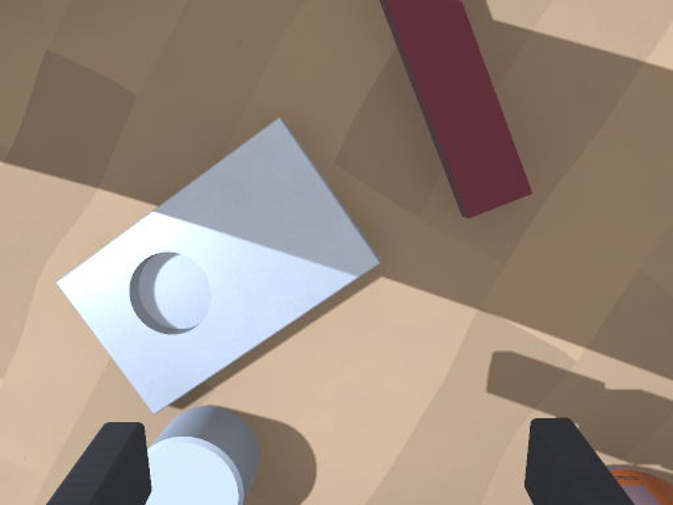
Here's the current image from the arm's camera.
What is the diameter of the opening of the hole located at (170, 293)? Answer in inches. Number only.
1.2
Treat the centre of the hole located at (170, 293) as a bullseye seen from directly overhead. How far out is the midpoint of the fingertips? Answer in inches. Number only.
2.6
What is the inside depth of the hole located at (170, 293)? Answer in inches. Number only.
0.3
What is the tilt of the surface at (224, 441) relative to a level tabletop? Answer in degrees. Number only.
90
